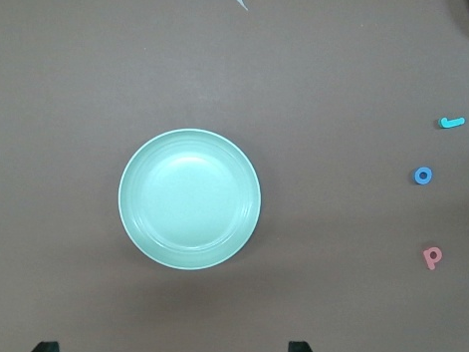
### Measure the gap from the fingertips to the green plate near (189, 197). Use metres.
0.395

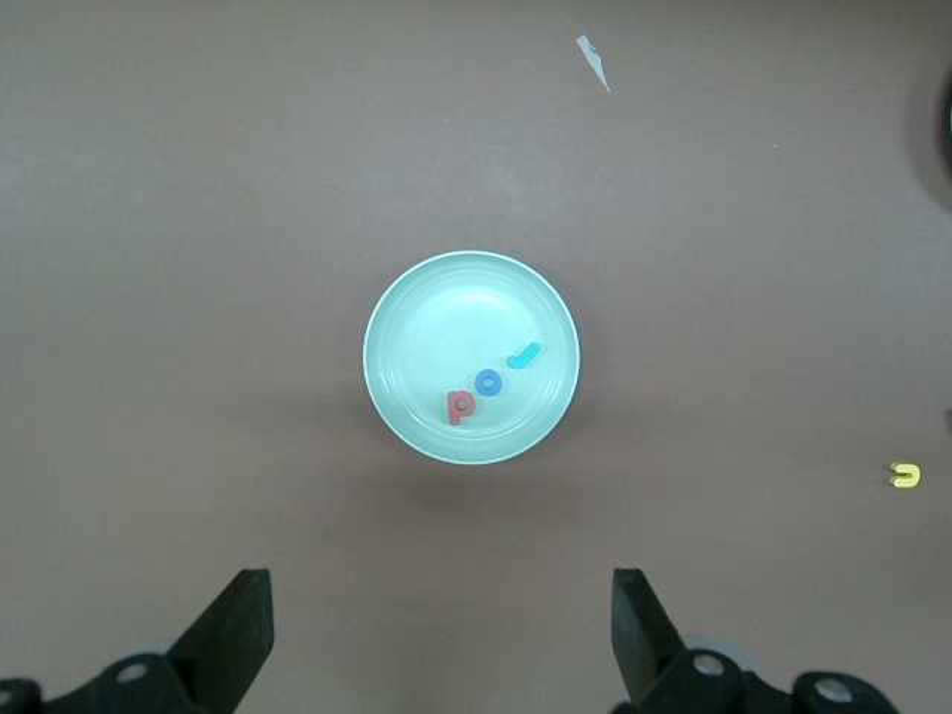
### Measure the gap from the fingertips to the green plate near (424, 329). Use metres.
0.391

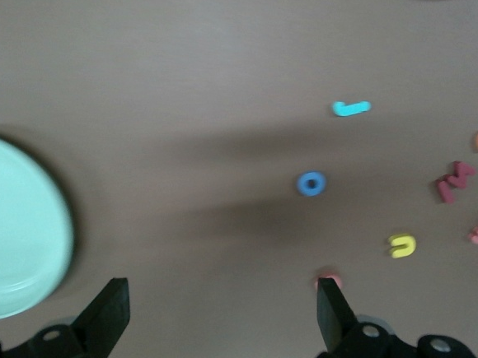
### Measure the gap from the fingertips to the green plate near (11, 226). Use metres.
0.277

